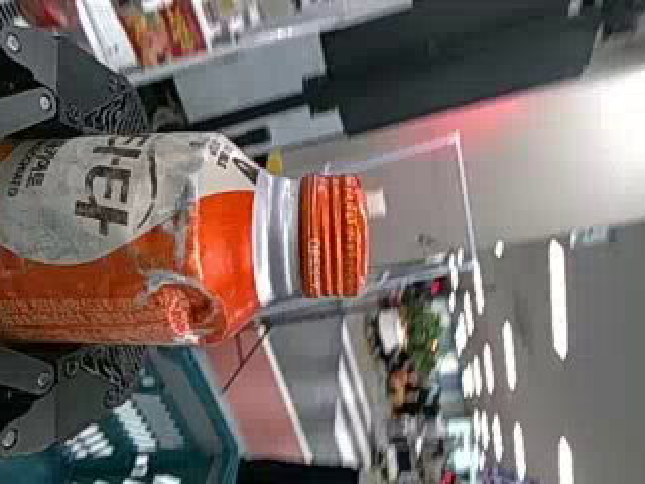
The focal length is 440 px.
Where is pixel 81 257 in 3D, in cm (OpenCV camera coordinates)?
(-6.8, 0.4, 12.1)

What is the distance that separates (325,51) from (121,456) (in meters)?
1.112

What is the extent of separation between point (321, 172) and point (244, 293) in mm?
2000

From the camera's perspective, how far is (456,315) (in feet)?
15.048

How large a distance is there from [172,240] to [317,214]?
1.62 inches

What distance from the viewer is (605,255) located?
300.8 centimetres

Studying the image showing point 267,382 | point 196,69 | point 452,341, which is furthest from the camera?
point 452,341

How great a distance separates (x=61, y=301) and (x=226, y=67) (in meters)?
2.117

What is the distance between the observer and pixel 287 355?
429.4 cm

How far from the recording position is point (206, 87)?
2.080 metres

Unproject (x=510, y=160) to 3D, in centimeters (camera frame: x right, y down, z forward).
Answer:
(84.9, -36.9, 198.5)

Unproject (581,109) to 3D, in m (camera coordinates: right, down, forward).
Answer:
(1.102, -0.563, 1.871)

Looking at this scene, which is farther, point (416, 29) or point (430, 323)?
point (430, 323)

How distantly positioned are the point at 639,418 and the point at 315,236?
11.593 ft

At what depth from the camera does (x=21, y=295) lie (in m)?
0.125

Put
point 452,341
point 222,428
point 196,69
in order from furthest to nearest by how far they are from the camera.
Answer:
point 452,341, point 196,69, point 222,428

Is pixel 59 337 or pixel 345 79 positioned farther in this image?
pixel 345 79

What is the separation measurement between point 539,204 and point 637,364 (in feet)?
4.995

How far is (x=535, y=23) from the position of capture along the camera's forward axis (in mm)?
1106

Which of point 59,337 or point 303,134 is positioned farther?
point 303,134

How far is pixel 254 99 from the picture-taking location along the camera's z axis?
6.791ft

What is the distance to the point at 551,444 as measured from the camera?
387.4 centimetres

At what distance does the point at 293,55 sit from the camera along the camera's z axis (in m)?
1.974
